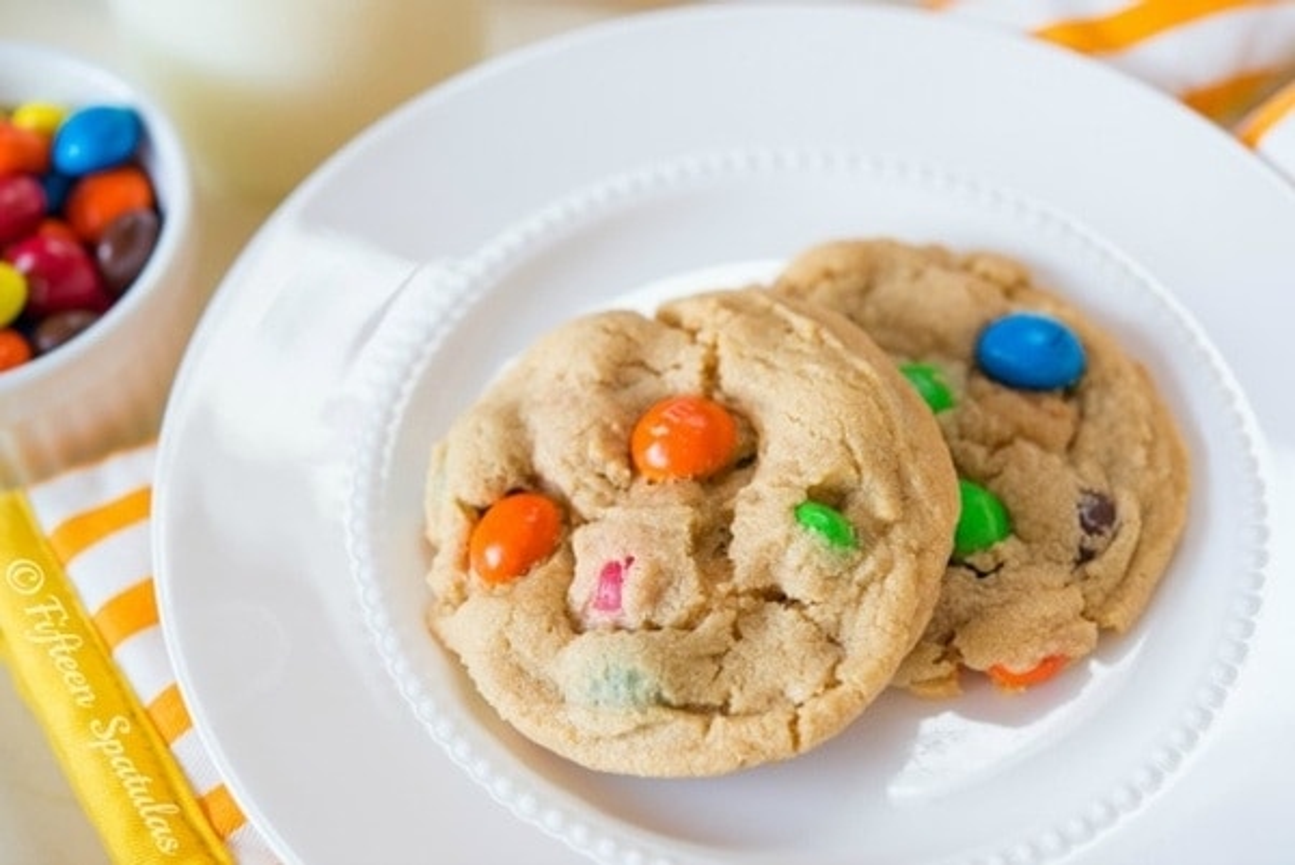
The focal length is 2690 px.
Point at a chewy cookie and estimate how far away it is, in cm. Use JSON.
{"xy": [691, 536], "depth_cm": 35.6}
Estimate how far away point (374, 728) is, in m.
0.361
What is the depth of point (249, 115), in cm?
44.3
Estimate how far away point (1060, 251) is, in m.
0.410
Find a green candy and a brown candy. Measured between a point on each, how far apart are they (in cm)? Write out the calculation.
Green candy: at (978, 520), depth ≈ 36.5 cm
Brown candy: at (126, 249), depth ≈ 41.2 cm
Offset across the image ≈ 13.1 cm
Depth offset = 41.2 - 36.5 = 4.7 cm
Total distance = sqrt(offset across the image^2 + depth offset^2) = sqrt(13.1^2 + 4.7^2) = 13.9 cm
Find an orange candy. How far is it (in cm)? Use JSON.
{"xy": [683, 438], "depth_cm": 36.0}
